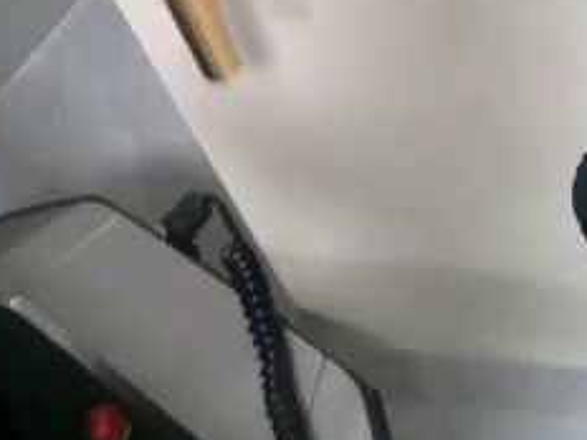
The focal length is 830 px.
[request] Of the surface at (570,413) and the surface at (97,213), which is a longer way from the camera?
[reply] the surface at (97,213)
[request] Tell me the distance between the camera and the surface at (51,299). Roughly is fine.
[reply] roughly 756 mm
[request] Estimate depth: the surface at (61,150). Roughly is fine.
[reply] roughly 895 mm
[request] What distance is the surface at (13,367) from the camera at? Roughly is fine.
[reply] roughly 715 mm
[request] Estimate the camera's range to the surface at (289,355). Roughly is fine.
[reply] roughly 718 mm
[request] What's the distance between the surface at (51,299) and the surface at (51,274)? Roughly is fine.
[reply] roughly 27 mm
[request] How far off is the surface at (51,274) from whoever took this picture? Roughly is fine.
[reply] roughly 770 mm
